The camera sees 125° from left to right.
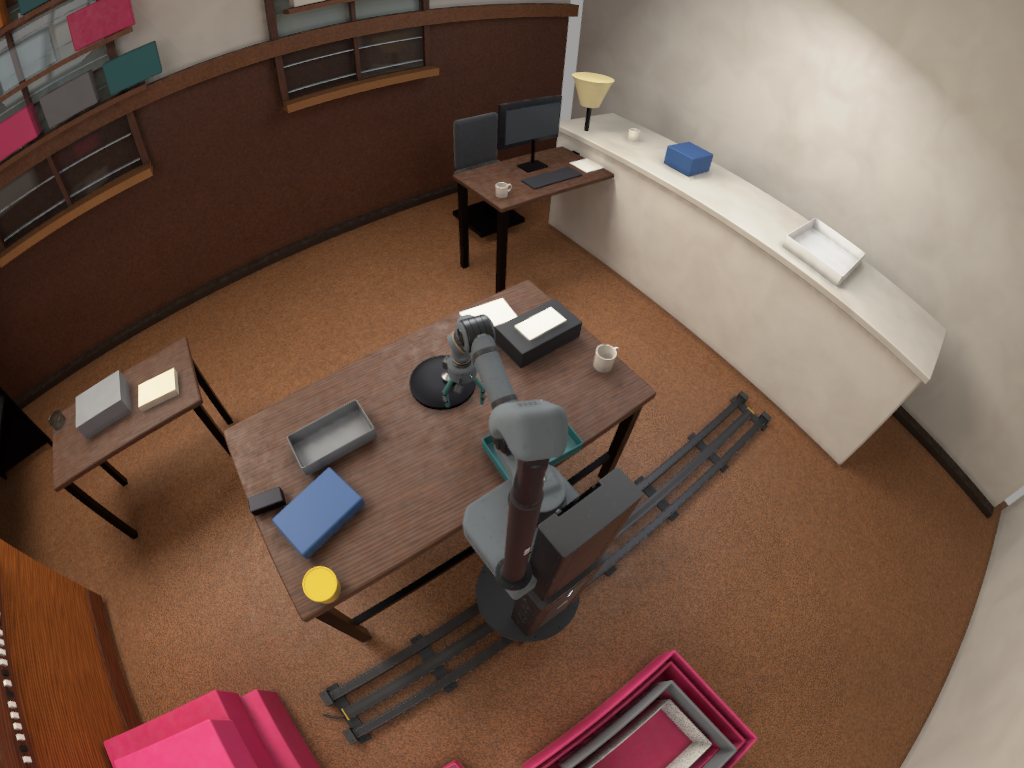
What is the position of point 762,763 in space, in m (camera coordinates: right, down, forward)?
(1.170, 1.772, 1.462)

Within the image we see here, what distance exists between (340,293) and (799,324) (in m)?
3.085

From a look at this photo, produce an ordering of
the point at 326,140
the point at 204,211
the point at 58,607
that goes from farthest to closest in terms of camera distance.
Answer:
the point at 326,140, the point at 204,211, the point at 58,607

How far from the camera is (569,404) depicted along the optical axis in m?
1.782

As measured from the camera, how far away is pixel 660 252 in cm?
303.7

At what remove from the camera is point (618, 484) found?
98.1 centimetres

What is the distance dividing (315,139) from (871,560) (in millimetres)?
4799

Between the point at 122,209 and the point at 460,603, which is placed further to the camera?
the point at 122,209

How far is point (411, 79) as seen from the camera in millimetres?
3000

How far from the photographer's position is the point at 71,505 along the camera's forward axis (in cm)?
202.8

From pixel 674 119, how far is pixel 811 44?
140.8 centimetres

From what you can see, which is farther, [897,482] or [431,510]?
[897,482]

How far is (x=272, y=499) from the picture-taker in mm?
1428

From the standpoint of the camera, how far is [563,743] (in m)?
1.439

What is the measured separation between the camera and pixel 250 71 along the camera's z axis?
2.379 m

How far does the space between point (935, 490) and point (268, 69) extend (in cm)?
559.9

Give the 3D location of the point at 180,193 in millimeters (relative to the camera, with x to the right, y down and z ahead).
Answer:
(-2415, -1388, 2632)

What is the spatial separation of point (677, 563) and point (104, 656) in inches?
117.36

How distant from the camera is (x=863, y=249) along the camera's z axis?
100.73 inches

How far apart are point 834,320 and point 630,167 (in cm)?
161.2

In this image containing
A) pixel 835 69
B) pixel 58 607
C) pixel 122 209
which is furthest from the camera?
pixel 122 209

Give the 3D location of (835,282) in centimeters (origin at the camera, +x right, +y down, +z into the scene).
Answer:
(175.5, -55.1, 209.1)
